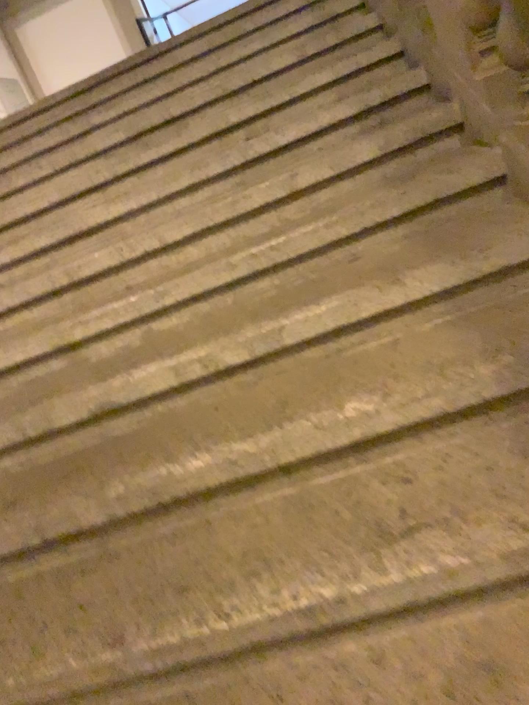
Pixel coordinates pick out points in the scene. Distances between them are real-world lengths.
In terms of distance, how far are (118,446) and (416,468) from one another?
0.80 m

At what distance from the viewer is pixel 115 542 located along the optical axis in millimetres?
1458

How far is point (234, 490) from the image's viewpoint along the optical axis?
144 centimetres

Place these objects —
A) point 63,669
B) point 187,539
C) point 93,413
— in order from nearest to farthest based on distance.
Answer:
point 63,669 → point 187,539 → point 93,413

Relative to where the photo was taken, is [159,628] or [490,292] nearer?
[159,628]

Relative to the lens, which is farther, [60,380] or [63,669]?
[60,380]

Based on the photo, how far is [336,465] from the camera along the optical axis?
4.58 feet

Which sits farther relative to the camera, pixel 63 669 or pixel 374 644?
pixel 63 669

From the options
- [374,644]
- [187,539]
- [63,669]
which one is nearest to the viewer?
[374,644]

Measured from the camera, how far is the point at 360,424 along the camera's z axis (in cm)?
131

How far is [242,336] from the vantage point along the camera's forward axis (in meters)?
1.68

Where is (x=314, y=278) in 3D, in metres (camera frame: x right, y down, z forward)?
(0.15, -0.20, 1.77)

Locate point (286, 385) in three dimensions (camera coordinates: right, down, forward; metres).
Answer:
(0.06, 0.11, 1.53)

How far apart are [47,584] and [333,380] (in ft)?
2.79

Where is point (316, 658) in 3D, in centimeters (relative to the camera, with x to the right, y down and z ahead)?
(10, 59, 110)

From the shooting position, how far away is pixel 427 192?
5.94 feet

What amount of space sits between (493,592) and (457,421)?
0.39m

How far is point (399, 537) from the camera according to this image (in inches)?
43.4

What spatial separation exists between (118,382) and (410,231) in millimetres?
984

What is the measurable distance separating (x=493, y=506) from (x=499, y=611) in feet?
0.59

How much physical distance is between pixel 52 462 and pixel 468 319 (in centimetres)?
119

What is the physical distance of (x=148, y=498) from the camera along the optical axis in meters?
1.43

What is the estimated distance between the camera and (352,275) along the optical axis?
5.64 feet
